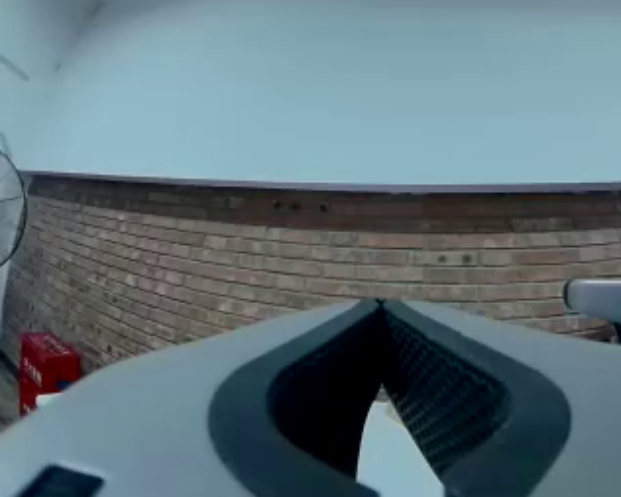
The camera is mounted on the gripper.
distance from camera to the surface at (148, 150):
1.45 meters
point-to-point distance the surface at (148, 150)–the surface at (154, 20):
1.24 meters
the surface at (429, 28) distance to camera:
1.02 meters
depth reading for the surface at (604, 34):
0.69 meters
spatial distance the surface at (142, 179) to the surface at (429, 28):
1.60 meters
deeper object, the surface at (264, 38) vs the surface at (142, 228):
the surface at (142, 228)
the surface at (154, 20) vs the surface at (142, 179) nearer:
the surface at (142, 179)
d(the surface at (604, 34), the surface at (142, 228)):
2.58 meters
